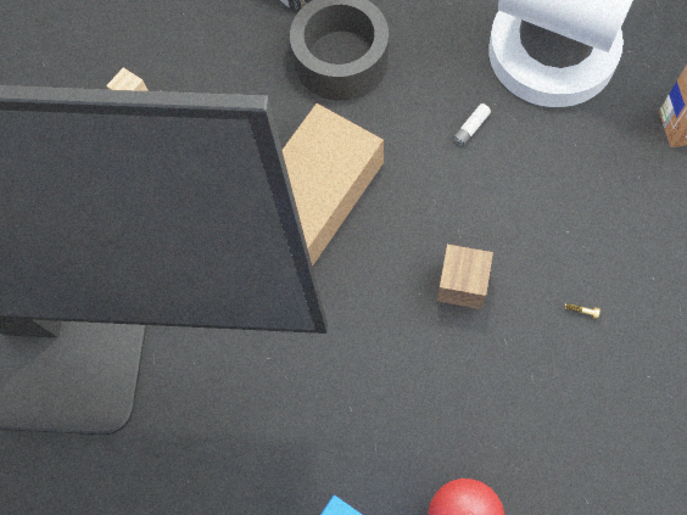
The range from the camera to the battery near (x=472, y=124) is 34.7 inches.
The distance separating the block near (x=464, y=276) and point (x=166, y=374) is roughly 12.1 inches.
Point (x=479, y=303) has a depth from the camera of 31.8 inches.
